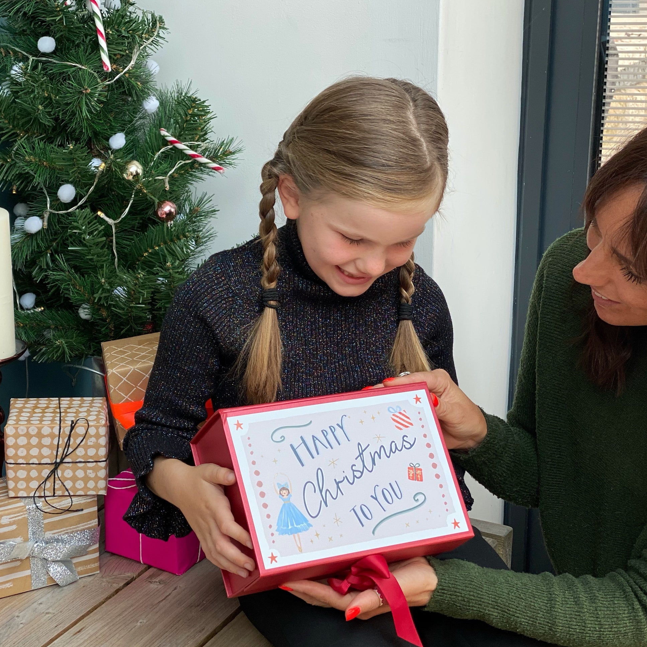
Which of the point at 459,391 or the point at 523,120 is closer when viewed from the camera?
the point at 459,391

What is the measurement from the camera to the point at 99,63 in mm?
1258

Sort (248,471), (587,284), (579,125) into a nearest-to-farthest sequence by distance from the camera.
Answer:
(248,471) → (587,284) → (579,125)

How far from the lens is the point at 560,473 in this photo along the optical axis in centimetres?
108

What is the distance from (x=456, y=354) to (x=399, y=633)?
74 cm

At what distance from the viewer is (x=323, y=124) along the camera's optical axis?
0.90 metres

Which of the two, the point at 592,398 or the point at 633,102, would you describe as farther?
the point at 633,102

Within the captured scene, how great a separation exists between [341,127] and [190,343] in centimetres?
35

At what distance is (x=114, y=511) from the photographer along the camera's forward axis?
1150 mm

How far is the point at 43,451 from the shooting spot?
42.4 inches

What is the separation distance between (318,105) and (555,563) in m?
0.78

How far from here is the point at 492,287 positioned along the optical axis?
4.95ft

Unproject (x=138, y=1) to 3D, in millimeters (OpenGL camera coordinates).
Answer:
(-393, 682, -1513)

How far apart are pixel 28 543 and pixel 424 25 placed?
103cm

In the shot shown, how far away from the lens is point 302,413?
2.50ft

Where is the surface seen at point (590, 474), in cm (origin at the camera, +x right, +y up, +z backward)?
(39, -22, -104)

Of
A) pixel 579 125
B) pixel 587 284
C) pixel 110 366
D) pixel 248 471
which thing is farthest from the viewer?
pixel 579 125

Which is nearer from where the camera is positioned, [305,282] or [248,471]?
[248,471]

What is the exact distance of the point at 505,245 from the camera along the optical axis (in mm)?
1538

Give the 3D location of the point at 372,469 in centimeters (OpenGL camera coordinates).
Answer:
(5, -16, -77)

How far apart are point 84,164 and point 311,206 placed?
0.55m

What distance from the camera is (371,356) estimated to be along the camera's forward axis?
105 centimetres

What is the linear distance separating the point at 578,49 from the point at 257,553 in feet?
3.93
